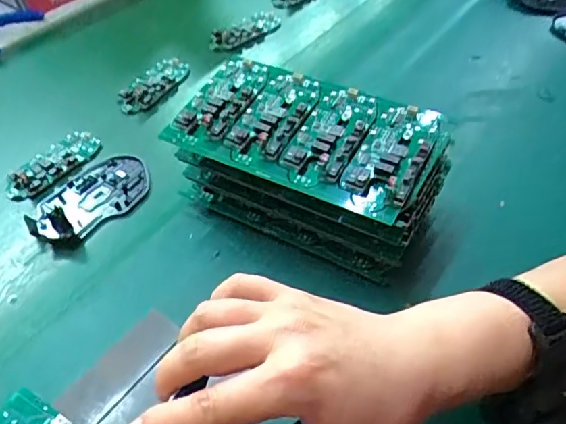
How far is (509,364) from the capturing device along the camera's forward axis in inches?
10.72

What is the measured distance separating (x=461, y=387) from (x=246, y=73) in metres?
0.294

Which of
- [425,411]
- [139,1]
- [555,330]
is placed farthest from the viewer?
[139,1]

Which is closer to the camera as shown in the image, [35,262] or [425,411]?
[425,411]

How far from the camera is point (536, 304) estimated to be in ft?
0.973

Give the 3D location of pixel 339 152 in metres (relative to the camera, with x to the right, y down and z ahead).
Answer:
(0.040, -0.042, 0.375)

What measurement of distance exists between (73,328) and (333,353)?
0.789 feet

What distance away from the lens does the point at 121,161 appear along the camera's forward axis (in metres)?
0.523

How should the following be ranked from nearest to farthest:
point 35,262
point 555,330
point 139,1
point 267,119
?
point 555,330 < point 267,119 < point 35,262 < point 139,1

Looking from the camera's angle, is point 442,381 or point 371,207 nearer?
point 442,381

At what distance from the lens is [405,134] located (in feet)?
1.260

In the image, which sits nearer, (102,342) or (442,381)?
(442,381)

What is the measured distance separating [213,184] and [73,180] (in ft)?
0.505

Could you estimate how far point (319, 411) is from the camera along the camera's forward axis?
0.226m

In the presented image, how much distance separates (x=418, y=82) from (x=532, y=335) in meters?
0.493

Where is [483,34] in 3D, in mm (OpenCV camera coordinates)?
(278, -247, 744)

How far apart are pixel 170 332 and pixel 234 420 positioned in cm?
16.2

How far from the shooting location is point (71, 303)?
415 mm

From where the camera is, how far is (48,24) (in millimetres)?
679

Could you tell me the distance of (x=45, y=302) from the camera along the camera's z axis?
414mm

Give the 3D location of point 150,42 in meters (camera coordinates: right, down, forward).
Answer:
(-0.176, -0.226, 0.712)

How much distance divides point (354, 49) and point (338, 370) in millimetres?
491

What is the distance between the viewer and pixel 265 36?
656 millimetres
